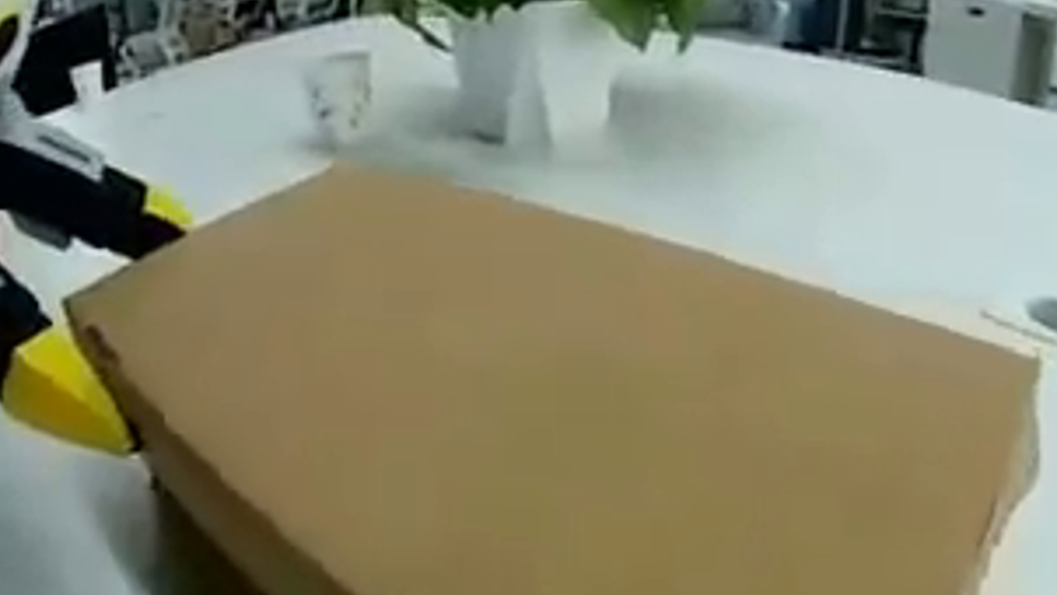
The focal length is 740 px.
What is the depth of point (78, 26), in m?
1.81
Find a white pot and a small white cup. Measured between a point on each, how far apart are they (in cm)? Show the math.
White pot: at (537, 64), depth: about 58.1 cm
Small white cup: at (337, 82), depth: about 62.0 cm
Difference in the image plane: about 19.8 cm
Depth difference = 62.0 - 58.1 = 3.9 cm
Straight-line distance = sqrt(difference in the image plane^2 + depth difference^2) = sqrt(19.8^2 + 3.9^2) = 20.2 cm
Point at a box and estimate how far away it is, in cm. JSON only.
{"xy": [663, 502], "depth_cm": 12.8}
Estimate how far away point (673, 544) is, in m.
0.12
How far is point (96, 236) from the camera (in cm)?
23.4
